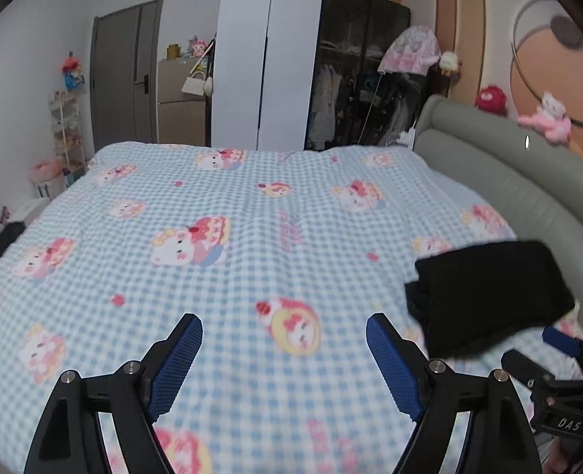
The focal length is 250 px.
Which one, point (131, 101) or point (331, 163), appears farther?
point (131, 101)

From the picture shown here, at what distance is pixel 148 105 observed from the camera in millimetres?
2007

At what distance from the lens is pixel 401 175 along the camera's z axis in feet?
3.137

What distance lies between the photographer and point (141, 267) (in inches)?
19.59

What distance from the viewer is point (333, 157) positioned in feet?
3.600

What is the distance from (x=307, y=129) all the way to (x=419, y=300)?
1799mm

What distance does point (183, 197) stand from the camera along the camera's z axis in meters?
0.777

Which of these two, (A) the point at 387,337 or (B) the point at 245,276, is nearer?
(A) the point at 387,337

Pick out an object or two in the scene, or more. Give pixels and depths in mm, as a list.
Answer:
- checked bedspread (248, 245): 591 mm

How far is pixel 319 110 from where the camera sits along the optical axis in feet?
6.120

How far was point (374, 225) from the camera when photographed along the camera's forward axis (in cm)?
72.6

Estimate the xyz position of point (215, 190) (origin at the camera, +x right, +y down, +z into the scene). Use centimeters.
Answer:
(-26.8, -16.6, 83.4)

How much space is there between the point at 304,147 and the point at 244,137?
0.509 metres

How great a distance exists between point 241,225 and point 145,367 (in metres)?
0.610

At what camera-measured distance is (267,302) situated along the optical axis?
457 mm

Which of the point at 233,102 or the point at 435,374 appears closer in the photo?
the point at 435,374

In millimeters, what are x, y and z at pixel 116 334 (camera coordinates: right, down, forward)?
(-320, 172, 341)

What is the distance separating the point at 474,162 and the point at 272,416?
48.21 inches
